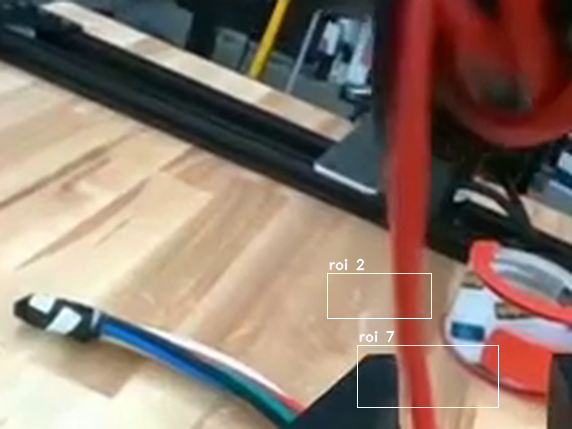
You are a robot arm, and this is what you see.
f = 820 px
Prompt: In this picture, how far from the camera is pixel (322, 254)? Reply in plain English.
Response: About 54.8 cm from the camera.

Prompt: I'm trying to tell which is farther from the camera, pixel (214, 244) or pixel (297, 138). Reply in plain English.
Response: It would be pixel (297, 138).

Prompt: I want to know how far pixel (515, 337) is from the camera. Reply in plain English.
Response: Maybe 44.9 cm.

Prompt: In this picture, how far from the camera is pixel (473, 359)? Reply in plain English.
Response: Pixel (473, 359) sits about 47.3 cm away.

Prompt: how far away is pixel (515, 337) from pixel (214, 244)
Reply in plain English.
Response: I'd say 19.5 cm.

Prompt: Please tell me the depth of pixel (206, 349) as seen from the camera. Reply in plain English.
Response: Looks like 41.7 cm.

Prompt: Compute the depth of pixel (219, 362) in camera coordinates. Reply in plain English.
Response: Around 40.3 cm.

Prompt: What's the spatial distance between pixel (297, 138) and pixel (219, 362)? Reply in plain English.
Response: Roughly 29.6 cm.

